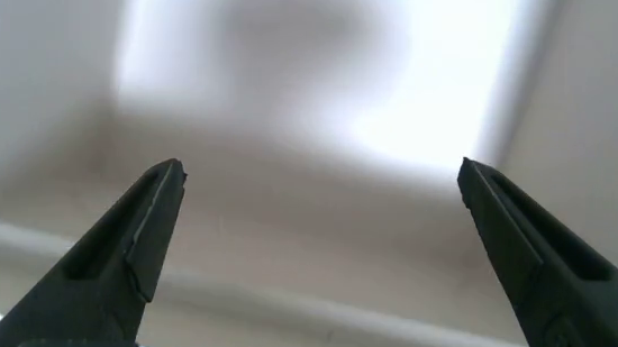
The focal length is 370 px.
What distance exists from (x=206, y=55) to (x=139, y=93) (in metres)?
0.066

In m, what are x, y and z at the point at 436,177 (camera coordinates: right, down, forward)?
(0.115, 0.004, 0.332)

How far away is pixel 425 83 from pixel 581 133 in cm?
12.3

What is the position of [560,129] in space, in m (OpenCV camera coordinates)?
(0.173, -0.030, 0.256)

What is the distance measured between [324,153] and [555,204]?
17.6 cm

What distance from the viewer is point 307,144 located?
0.327m

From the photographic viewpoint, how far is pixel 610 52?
0.228 metres

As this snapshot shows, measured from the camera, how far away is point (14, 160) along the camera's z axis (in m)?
0.219

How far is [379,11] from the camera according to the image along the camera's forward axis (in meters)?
0.307

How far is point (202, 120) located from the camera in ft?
1.043

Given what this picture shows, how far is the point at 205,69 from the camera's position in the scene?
0.312 metres

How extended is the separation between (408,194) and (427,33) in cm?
14.0

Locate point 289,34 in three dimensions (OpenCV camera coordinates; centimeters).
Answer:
(-1.7, -11.8, 31.1)

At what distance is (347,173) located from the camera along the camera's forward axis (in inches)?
13.01

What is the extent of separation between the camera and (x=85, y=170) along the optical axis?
0.281m

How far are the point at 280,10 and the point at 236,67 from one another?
0.060 metres

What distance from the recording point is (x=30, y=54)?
0.212 meters

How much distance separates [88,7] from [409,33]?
247 mm
